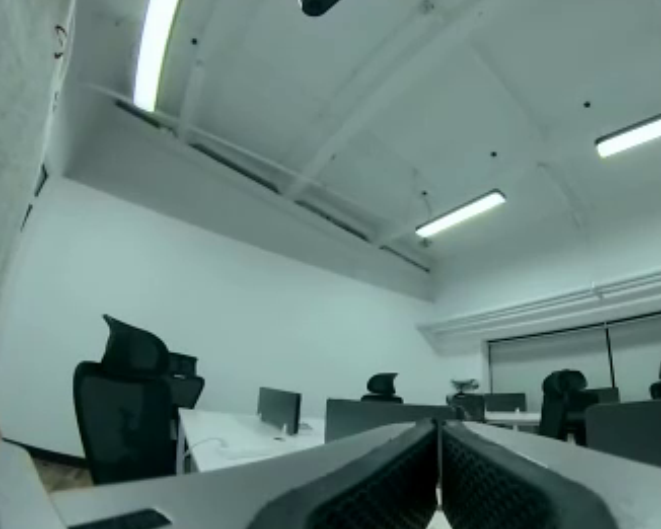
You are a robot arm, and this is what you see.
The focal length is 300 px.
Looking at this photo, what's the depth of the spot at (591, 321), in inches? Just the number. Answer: 107.5
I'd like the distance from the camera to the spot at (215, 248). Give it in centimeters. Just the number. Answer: 344.9
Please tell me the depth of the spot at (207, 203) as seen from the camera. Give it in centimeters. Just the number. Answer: 355.1
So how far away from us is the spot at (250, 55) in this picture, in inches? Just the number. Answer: 101.8
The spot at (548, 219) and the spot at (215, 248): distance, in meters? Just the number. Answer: 4.055
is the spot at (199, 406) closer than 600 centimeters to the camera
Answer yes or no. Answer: yes
